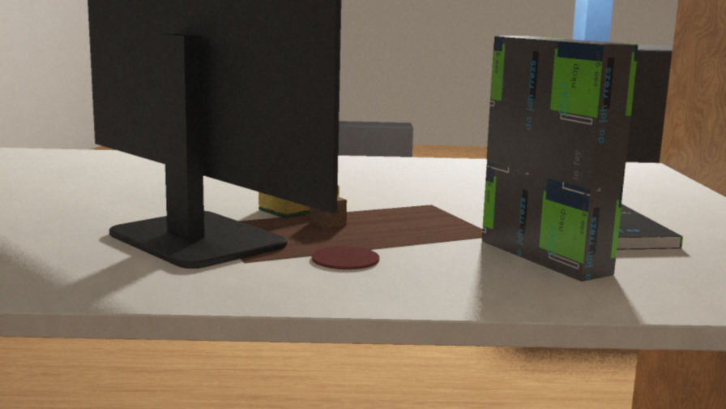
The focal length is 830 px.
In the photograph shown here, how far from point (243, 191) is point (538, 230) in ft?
1.884

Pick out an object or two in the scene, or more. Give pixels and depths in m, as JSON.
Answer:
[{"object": "coaster", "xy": [345, 257], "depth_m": 1.077}, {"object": "box", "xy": [558, 151], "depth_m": 1.032}, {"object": "monitor", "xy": [219, 111], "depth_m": 1.059}]

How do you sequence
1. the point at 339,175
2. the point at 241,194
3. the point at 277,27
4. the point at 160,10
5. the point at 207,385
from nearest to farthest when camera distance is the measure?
the point at 277,27
the point at 160,10
the point at 241,194
the point at 339,175
the point at 207,385

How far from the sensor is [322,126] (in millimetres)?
919

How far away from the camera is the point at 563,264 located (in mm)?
1045

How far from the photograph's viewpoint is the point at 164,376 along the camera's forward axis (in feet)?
7.113

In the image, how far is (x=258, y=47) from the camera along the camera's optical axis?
3.219 feet

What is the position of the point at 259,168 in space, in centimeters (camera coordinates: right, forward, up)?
(-12.7, 101.5, 4.4)

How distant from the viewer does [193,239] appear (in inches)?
43.81

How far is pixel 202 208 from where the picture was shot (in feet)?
3.655

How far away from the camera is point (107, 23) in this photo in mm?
1233

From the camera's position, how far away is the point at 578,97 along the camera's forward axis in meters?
0.995

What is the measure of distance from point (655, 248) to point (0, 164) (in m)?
1.219

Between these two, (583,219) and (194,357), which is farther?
(194,357)

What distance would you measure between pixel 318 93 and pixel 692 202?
84.0 cm

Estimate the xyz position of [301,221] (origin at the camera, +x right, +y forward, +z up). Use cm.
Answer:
(-9.5, 126.3, -2.5)

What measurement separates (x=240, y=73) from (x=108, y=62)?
1.093ft

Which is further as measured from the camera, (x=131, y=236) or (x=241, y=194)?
(x=241, y=194)
